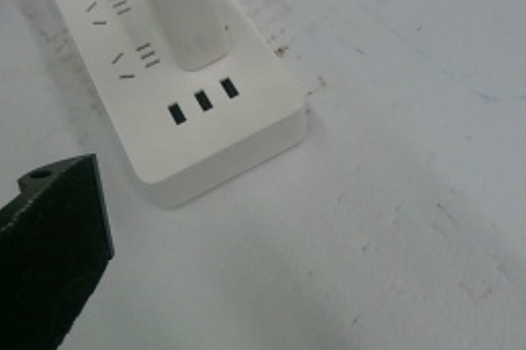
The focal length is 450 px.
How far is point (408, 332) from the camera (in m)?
0.195
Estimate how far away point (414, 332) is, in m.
0.195
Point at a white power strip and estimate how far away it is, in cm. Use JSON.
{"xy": [201, 93], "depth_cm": 21.5}
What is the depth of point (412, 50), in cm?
25.7
